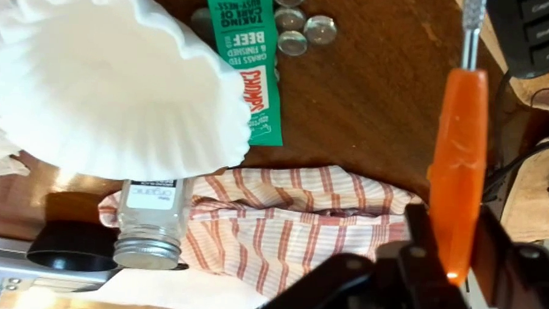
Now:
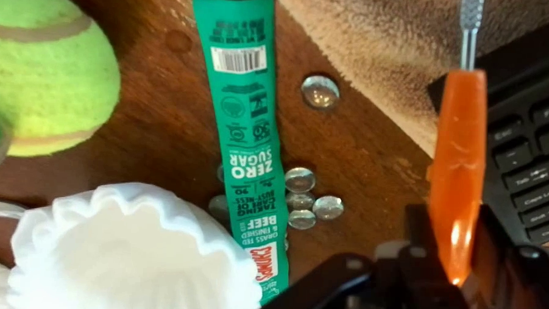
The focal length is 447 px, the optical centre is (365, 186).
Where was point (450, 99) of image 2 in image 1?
moved
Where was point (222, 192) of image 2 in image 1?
[204, 1]
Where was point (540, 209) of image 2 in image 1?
[548, 20]
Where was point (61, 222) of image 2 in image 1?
[28, 12]
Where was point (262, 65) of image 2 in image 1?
out of view
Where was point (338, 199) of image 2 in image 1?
[331, 20]
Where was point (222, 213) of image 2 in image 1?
[206, 28]
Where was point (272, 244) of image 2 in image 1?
[261, 68]
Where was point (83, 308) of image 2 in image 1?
[71, 128]
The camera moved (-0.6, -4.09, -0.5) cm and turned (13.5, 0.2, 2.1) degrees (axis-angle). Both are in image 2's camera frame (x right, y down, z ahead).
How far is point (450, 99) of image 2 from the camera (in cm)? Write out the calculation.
Match in image 1: it moved, so can't triangulate
Depth by eye ≈ 15.1 cm
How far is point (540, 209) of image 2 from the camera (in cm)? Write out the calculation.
Match in image 1: (548, 20)
Lens distortion: small
Corrected for the turn = (548, 20) rotated by (-13.5, -0.2, -2.1) degrees = (532, 126)
Shift in y = 126 − 209 = -83 px
Pixels from centre = 126 − 186 = -60 px
Depth = (focal length × move down − pixels from centre × move ahead) / shift = (447 × (-4.09) − (-60) × (-0.5)) / (-83) = (-1828.23 − 30) / (-83) = -1858.23 / (-83) = 22.4 cm
